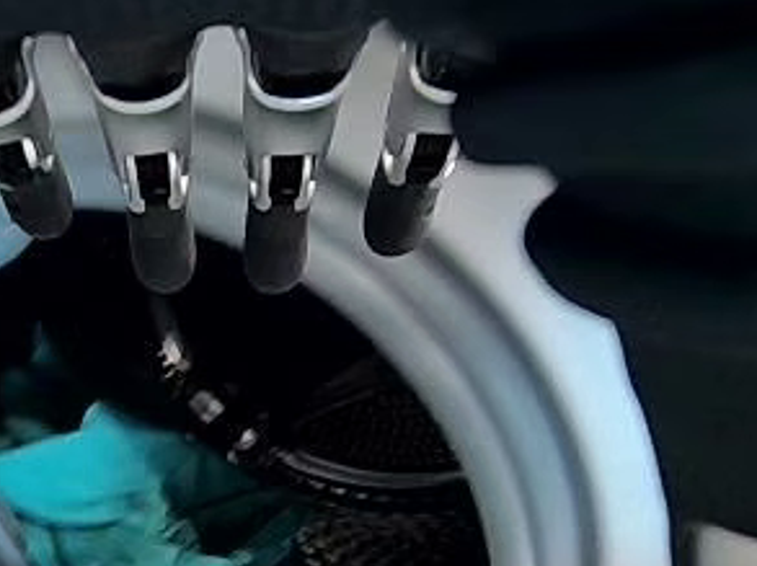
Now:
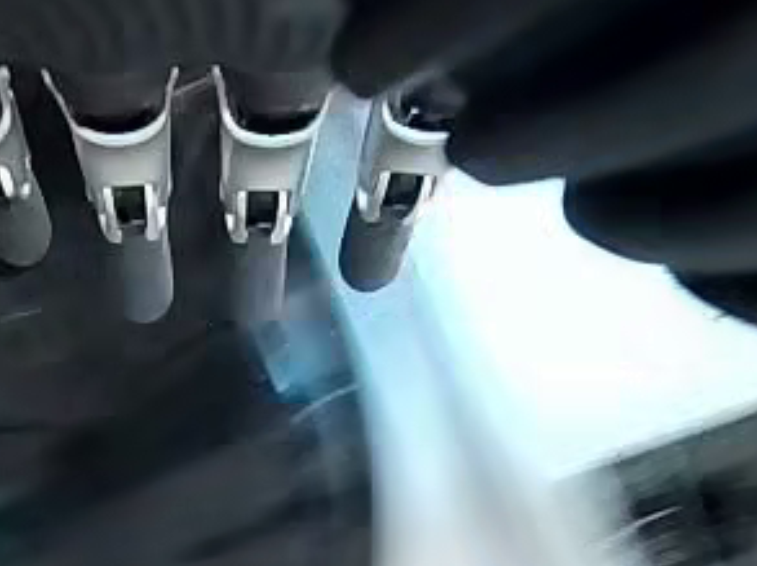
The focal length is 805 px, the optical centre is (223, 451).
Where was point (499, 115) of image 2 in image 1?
on the gripper
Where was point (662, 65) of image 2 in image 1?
on the gripper
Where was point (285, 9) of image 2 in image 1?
on the gripper
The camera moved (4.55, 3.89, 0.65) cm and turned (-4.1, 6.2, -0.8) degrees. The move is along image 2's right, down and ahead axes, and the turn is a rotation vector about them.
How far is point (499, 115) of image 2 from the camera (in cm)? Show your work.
Match in image 1: it moves with the camera, so can't triangulate
Depth by eye ≈ 7.3 cm
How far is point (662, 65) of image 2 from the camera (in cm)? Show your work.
Match in image 1: it moves with the camera, so can't triangulate
Depth by eye ≈ 6.1 cm
